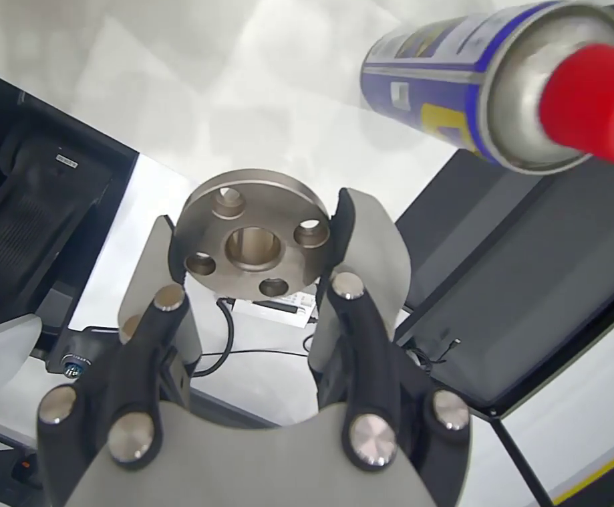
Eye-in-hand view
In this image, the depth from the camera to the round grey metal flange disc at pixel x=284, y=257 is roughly 4.6 inches.
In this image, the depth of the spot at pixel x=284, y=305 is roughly 40.3 inches.
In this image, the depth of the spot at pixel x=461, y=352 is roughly 28.1 inches.
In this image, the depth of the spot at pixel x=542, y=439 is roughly 69.8 inches.
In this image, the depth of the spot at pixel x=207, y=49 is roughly 8.7 inches.
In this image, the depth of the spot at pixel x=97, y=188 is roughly 22.7 inches.
